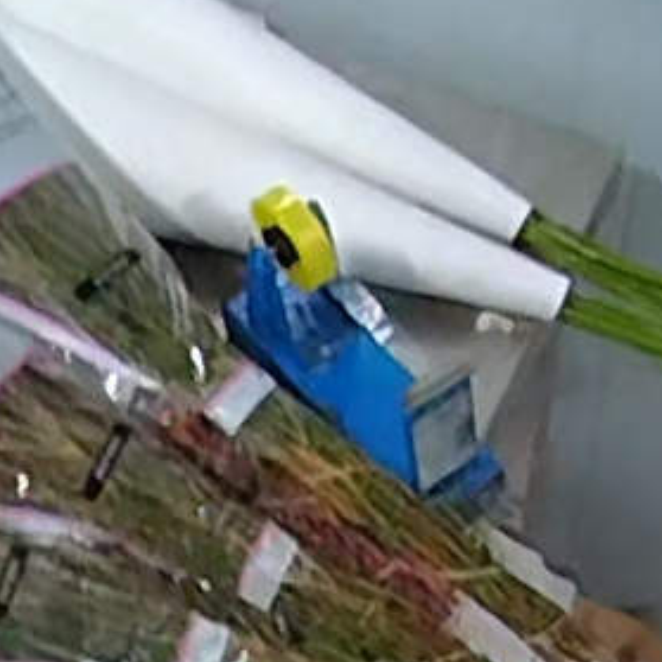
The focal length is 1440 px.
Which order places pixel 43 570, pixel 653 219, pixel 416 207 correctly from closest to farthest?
pixel 43 570 → pixel 416 207 → pixel 653 219

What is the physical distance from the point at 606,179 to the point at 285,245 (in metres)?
0.29

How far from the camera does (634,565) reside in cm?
143.0

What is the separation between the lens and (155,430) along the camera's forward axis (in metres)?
0.81

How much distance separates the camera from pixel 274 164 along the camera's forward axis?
35.43 inches

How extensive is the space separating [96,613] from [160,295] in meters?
0.18

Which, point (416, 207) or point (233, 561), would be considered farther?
point (416, 207)

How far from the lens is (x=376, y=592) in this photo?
2.497 ft

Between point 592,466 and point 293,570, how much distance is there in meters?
0.62

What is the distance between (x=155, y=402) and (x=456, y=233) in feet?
0.74

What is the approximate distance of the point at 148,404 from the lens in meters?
0.81

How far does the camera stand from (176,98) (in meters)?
0.95

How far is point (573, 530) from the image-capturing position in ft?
4.68

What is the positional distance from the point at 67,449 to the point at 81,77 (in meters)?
0.29

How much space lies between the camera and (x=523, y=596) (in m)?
0.76

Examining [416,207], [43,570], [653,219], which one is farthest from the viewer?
[653,219]

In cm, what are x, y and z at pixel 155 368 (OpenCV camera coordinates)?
(-9.5, 2.0, 78.4)

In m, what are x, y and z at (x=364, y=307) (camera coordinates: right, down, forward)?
(0.019, -0.014, 0.807)

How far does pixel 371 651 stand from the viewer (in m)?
0.76

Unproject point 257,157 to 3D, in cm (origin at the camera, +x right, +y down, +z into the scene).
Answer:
(-4.7, -11.1, 91.1)

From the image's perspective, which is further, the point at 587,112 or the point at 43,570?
the point at 587,112

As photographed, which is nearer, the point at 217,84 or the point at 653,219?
the point at 217,84

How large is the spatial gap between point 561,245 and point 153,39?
30.5 cm
